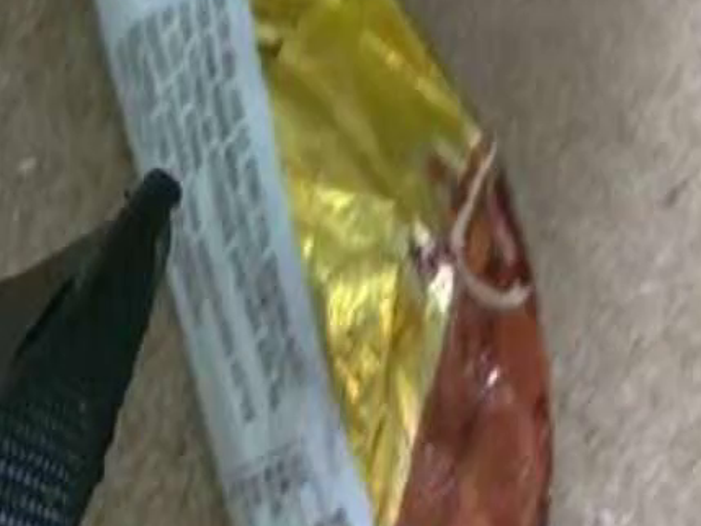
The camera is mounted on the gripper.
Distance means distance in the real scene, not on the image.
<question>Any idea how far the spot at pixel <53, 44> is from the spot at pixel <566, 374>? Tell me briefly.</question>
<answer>About 13.4 centimeters, straight-line.</answer>
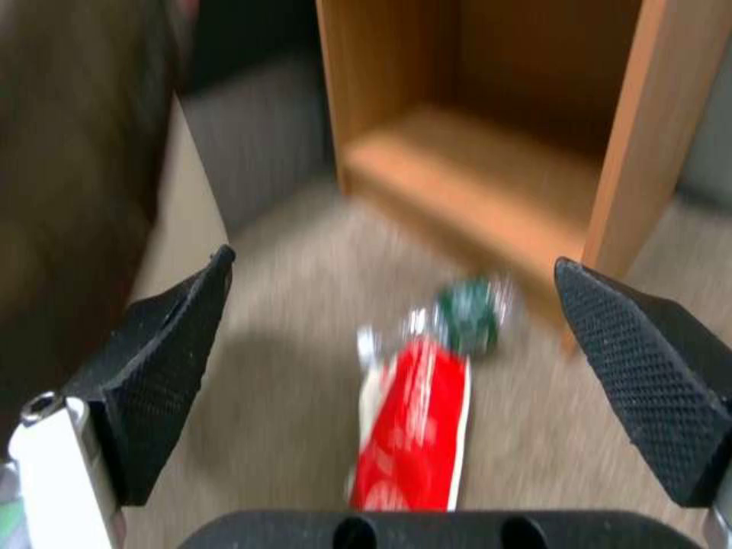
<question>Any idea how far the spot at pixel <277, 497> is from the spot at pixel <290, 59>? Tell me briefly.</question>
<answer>About 45.4 centimeters, straight-line.</answer>
